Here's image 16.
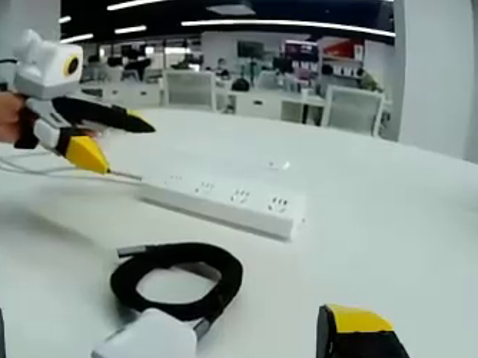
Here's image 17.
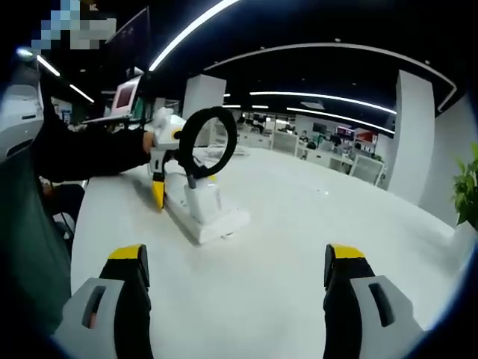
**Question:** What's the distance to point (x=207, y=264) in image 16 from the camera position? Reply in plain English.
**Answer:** Around 0.26 m.

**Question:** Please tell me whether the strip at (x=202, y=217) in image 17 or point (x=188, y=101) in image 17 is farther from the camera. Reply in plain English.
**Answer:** Point (x=188, y=101) in image 17, by depth.

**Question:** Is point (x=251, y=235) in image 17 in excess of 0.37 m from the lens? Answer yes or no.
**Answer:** no

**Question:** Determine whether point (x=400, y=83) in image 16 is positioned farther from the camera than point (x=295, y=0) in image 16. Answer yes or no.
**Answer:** no

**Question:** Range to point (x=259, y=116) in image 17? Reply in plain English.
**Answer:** It's 5.21 m away.

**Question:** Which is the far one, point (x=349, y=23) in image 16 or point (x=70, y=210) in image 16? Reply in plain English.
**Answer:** That's point (x=349, y=23) in image 16.

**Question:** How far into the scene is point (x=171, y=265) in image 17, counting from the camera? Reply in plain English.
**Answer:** Its depth is about 0.14 m.

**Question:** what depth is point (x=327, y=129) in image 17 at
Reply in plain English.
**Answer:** Depth: 4.48 m.

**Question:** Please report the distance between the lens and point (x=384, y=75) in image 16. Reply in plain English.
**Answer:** 5.09 m from the camera.

